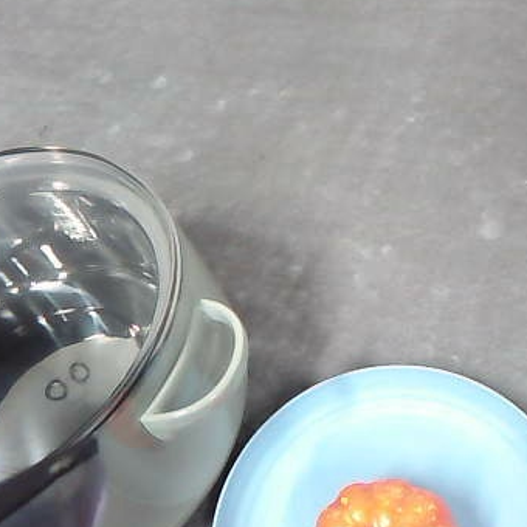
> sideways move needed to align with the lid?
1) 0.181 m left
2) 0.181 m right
1)
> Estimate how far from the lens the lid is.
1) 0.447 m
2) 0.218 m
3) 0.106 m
1)
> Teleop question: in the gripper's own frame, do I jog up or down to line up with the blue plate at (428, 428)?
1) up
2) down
2)
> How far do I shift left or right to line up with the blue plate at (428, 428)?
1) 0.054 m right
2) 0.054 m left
1)
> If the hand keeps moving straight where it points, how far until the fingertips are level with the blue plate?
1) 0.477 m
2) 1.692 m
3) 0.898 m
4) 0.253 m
4)
